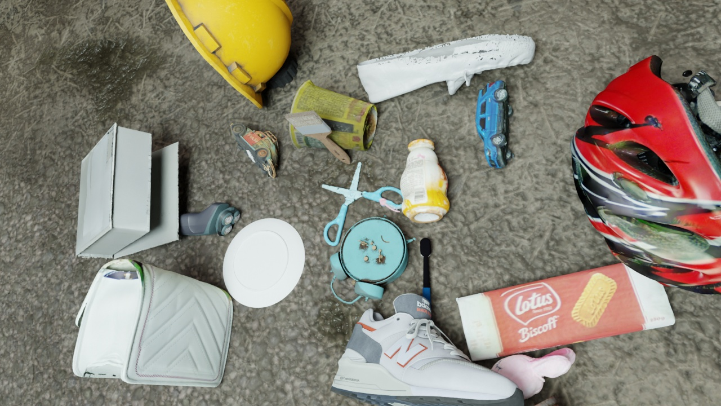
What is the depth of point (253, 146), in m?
0.79
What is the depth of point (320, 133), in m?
0.71
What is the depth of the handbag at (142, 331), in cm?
66.6
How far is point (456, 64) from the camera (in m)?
0.70
